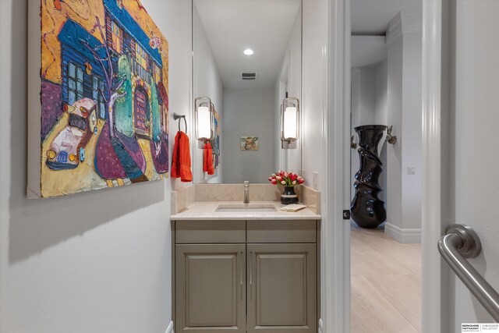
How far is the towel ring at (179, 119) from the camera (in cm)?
180.7
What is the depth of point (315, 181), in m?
1.88
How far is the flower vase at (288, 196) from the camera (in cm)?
219.9
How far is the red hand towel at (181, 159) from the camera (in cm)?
175.6
